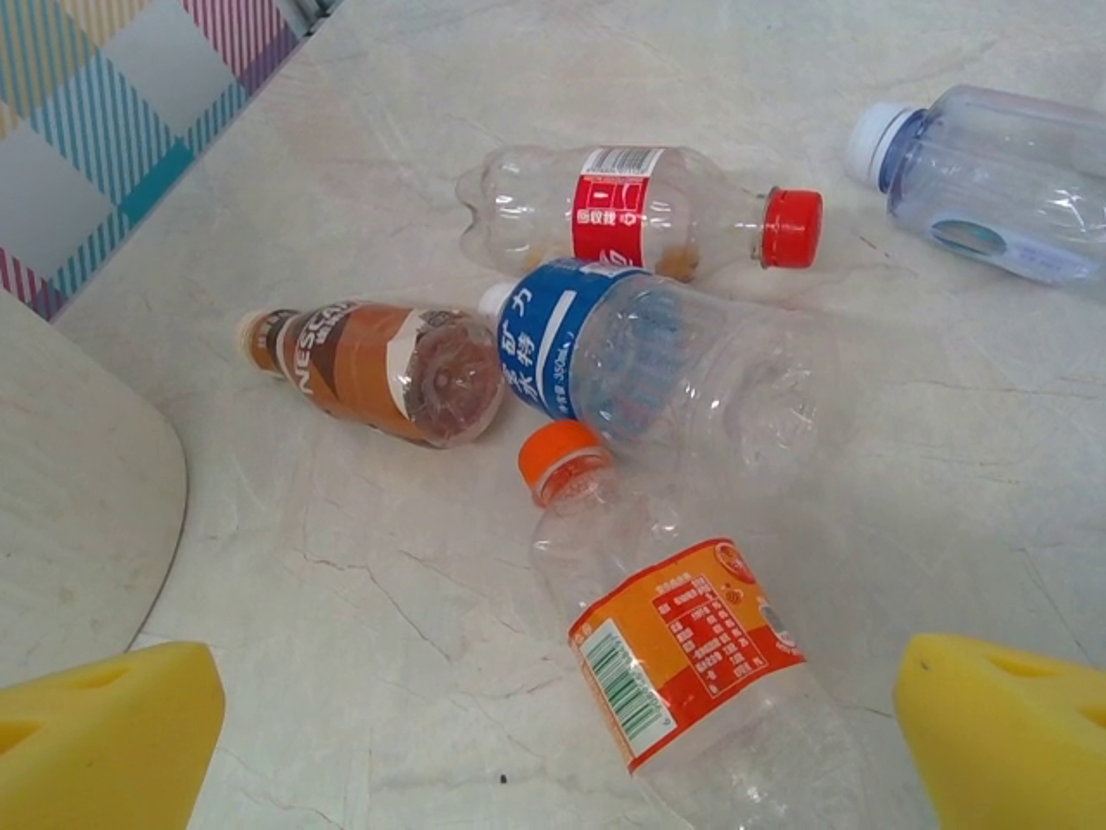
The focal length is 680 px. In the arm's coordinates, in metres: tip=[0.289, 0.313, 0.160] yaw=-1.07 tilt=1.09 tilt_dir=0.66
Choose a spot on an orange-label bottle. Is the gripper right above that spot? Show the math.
Orange-label bottle: pixel (678, 640)
Going straight down, the gripper lands at: (677, 771)
Offset right in the image ≈ 0.005 m
Offset up in the image ≈ 0.030 m
Image right, in the arm's axes = (cos(yaw), sin(yaw)) = (cos(-1.07), sin(-1.07)) = (0.480, -0.877)
Image up, in the arm's axes = (-sin(yaw), cos(yaw)) = (0.877, 0.480)
Move = offset right × image right + offset up × image up = 0.005 × (0.480, -0.877) + 0.030 × (0.877, 0.480) = (0.029, 0.010) m
New position = tip + move = (0.289, 0.313) + (0.029, 0.010) = (0.318, 0.323) m
Distance to move = √(0.029² + 0.010²) = 0.031 m
Lined up (within 0.02 m)? 0.031 ≥ 0.02, so no
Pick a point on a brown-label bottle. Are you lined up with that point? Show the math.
Brown-label bottle: pixel (412, 372)
Going straight down, the gripper lands at: (677, 771)
Offset right in the image ≈ -0.080 m
Offset up in the image ≈ 0.135 m
Image right, in the arm's axes = (cos(yaw), sin(yaw)) = (cos(-1.07), sin(-1.07)) = (0.480, -0.877)
Image up, in the arm's axes = (-sin(yaw), cos(yaw)) = (0.877, 0.480)
Move = offset right × image right + offset up × image up = -0.080 × (0.480, -0.877) + 0.135 × (0.877, 0.480) = (0.080, 0.135) m
New position = tip + move = (0.289, 0.313) + (0.080, 0.135) = (0.369, 0.448) m
Distance to move = √(0.080² + 0.135²) = 0.157 m
Lined up (within 0.02 m)? 0.157 ≥ 0.02, so no
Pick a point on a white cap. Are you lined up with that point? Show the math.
White cap: pixel (877, 128)
Going straight down, the gripper lands at: (677, 771)
Offset right in the image ≈ 0.107 m
Offset up in the image ≈ 0.223 m
Image right, in the arm's axes = (cos(yaw), sin(yaw)) = (cos(-1.07), sin(-1.07)) = (0.480, -0.877)
Image up, in the arm's axes = (-sin(yaw), cos(yaw)) = (0.877, 0.480)
Move = offset right × image right + offset up × image up = 0.107 × (0.480, -0.877) + 0.223 × (0.877, 0.480) = (0.247, 0.013) m
New position = tip + move = (0.289, 0.313) + (0.247, 0.013) = (0.536, 0.326) m
Distance to move = √(0.247² + 0.013²) = 0.247 m
Lined up (within 0.02 m)? 0.247 ≥ 0.02, so no
